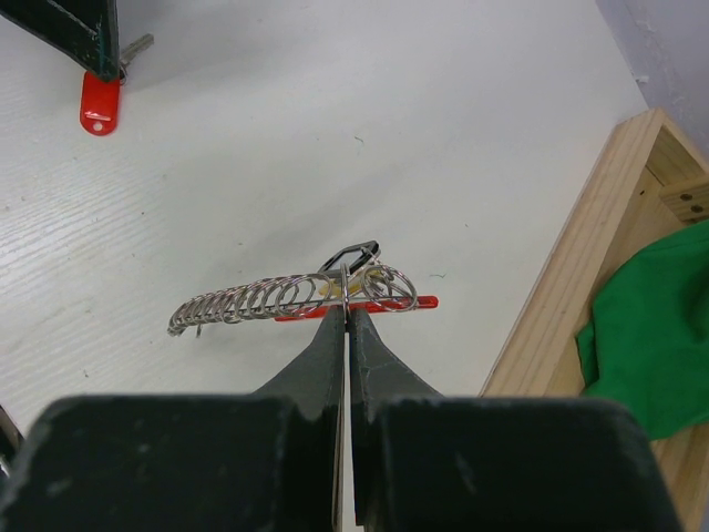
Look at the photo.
Q: Range to the spot at (622, 292)? Answer in centimetres. Round it.
A: 42 cm
Q: Estimate the distance that separates the spot at (216, 348) and the spot at (575, 204). Answer in centimetres. Round it.
A: 39 cm
Q: Straight-line distance, the spot at (630, 227) to the spot at (103, 365)? Answer in centimetres. Round it.
A: 52 cm
